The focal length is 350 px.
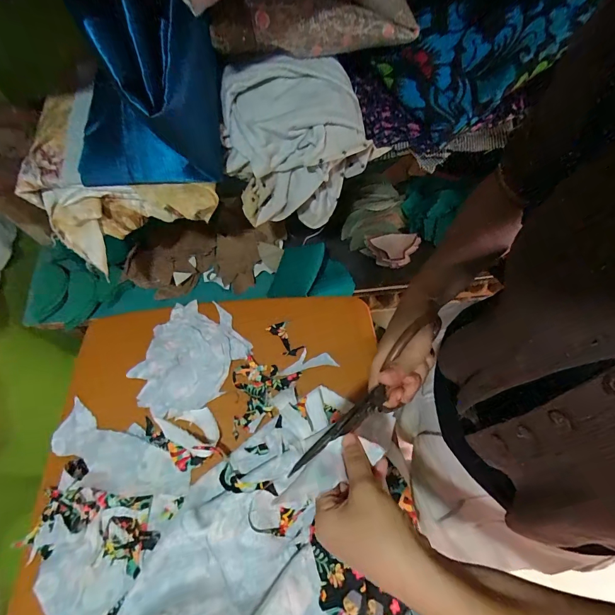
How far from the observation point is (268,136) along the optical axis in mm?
436

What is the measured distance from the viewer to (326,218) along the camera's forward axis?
53.2 cm

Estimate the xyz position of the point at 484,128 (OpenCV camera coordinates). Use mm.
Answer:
(238, -241, 473)

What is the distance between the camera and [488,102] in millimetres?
420

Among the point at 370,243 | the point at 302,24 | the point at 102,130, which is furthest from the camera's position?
the point at 370,243

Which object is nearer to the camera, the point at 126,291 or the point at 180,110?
the point at 180,110

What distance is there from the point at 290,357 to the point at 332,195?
0.813 feet

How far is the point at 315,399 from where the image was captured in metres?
0.50

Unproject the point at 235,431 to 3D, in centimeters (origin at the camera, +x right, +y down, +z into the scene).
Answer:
(-10.0, 17.3, 49.3)

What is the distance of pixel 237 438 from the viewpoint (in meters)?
0.49

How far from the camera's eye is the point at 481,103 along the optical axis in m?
0.42

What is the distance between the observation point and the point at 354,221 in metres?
0.70

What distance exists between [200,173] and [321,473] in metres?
0.38

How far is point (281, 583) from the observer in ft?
1.25

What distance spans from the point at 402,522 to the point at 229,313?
40.7 centimetres

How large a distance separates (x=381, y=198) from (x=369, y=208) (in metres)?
0.04

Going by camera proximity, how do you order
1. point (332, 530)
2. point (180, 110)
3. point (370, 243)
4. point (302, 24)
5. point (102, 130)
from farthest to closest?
point (370, 243) > point (102, 130) > point (302, 24) > point (180, 110) > point (332, 530)

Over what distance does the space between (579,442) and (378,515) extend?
0.440ft

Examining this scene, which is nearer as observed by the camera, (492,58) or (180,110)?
(180,110)

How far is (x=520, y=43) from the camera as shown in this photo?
0.40 meters

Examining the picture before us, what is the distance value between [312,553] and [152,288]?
0.55 meters

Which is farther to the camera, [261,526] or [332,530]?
[261,526]

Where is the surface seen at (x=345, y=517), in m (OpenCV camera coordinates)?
(0.028, 0.152, 0.256)
